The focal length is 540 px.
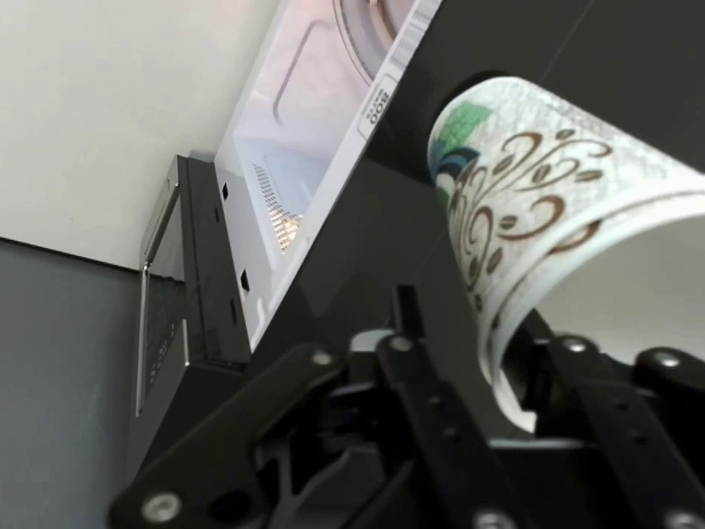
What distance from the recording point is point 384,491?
0.281ft

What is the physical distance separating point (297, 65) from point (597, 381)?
1.341ft

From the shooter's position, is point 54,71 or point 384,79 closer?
point 384,79

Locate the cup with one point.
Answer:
(560,170)

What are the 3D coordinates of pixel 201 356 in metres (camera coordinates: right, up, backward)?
(-0.078, -0.047, -0.277)

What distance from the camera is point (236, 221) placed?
0.384m

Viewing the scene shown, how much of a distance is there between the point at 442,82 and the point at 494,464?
18.5 centimetres

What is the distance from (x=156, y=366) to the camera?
340 mm

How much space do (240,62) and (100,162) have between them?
0.519 feet

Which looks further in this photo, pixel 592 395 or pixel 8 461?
pixel 8 461

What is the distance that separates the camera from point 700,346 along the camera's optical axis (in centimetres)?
17.8

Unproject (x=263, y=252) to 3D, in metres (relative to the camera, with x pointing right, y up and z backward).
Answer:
(-0.054, 0.007, -0.324)

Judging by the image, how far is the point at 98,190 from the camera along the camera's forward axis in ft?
1.687

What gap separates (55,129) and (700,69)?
1.580 ft

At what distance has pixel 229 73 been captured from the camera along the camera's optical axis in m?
0.491

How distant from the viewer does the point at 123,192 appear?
52.2 cm

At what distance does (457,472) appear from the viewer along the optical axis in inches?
3.07

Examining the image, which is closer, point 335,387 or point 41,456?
point 335,387
